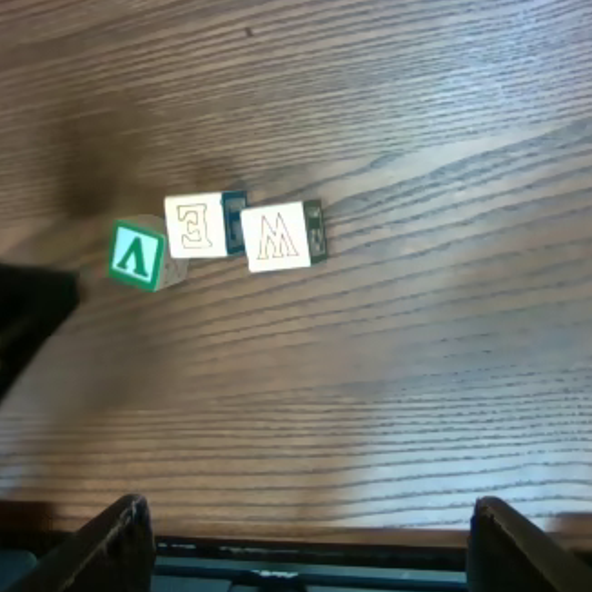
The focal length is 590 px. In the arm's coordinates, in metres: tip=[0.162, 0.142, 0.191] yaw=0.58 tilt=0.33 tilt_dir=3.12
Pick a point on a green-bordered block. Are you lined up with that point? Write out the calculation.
Green-bordered block: at (144, 267)
Spot straight below the gripper: (423, 286)
Offset right in the image ~ -0.136 m
Offset up in the image ~ 0.006 m
Image right, in the arm's axes = (cos(yaw), sin(yaw)) = (cos(0.58), sin(0.58)) = (0.836, 0.548)
Image up, in the arm's axes = (-sin(yaw), cos(yaw)) = (-0.548, 0.836)
Move = offset right * image right + offset up * image up = -0.136 * (0.836, 0.548) + 0.006 * (-0.548, 0.836) = (-0.117, -0.070) m
Goal = tip + move = (0.162, 0.142) + (-0.117, -0.070) = (0.045, 0.072) m
Length of the move = sqrt((-0.117)**2 + (-0.070)**2) = 0.136 m
Lined up (within 0.02 m)? 0.136 >= 0.02, so no
